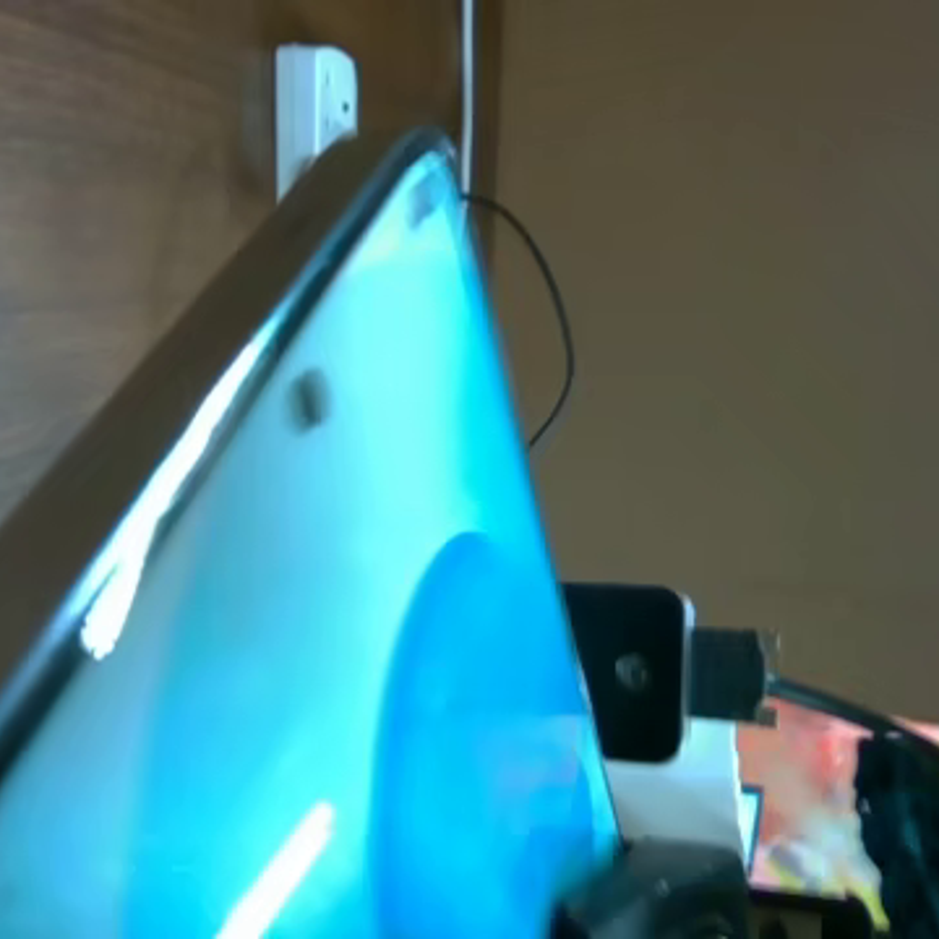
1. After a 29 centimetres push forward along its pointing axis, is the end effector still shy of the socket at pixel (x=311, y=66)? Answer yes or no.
Yes.
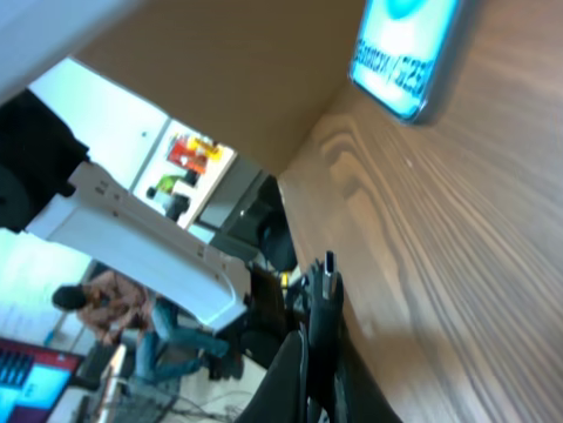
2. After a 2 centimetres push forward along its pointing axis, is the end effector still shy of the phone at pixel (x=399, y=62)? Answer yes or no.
Yes.
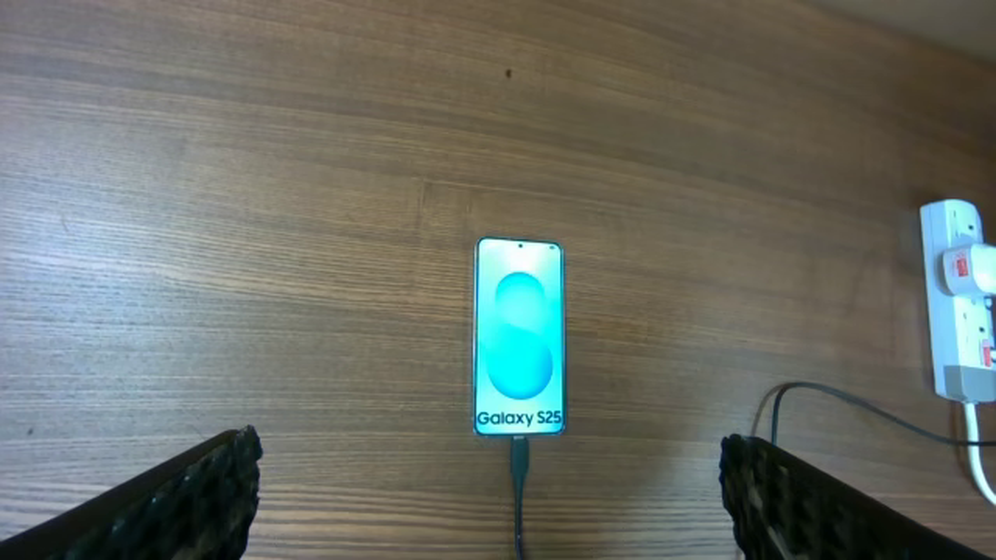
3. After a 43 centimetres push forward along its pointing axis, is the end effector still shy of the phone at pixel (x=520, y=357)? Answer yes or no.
No.
